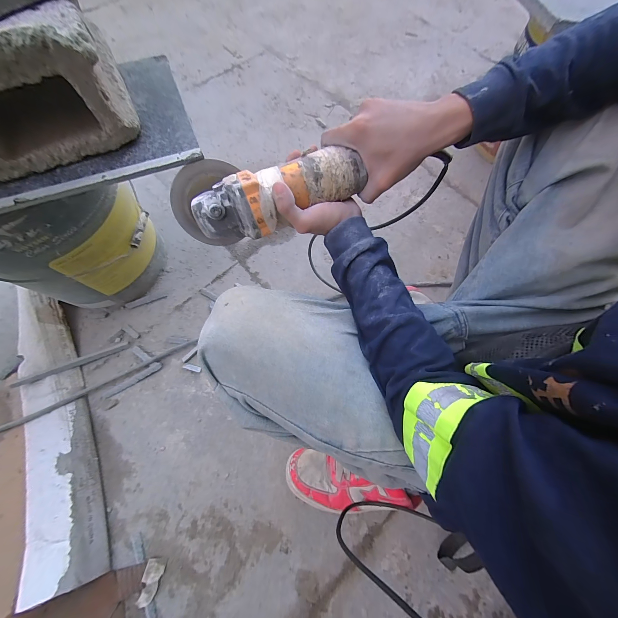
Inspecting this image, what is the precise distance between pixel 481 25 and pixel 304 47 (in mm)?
768

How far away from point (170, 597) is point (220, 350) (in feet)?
1.65

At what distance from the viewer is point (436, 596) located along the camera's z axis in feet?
1.47

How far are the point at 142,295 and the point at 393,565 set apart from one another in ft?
2.38

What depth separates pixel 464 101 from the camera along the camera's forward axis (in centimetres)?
25.2

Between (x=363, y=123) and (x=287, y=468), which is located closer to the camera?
(x=363, y=123)

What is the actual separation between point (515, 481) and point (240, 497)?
494mm

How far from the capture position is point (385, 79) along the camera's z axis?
910mm

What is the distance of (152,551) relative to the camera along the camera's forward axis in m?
0.45

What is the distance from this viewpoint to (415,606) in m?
0.44

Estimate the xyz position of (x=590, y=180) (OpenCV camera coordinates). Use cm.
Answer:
(29.7, -13.5, 27.6)

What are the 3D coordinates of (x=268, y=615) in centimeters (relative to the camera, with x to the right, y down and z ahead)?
(-6.7, 50.1, 42.9)

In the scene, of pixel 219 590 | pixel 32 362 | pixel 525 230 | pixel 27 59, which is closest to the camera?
pixel 27 59

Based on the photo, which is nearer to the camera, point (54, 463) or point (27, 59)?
point (27, 59)

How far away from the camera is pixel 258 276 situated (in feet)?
2.08

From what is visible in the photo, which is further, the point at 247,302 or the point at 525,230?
the point at 525,230

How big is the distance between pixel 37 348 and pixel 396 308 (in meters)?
0.70

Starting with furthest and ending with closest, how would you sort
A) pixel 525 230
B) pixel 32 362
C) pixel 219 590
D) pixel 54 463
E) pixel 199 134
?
pixel 199 134 → pixel 32 362 → pixel 54 463 → pixel 219 590 → pixel 525 230

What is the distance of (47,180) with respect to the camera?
0.939 ft

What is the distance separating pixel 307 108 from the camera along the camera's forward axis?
84.3cm

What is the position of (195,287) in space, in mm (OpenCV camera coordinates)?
(-268, -51, 617)

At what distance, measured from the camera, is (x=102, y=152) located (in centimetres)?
29.9

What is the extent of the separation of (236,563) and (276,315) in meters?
0.48
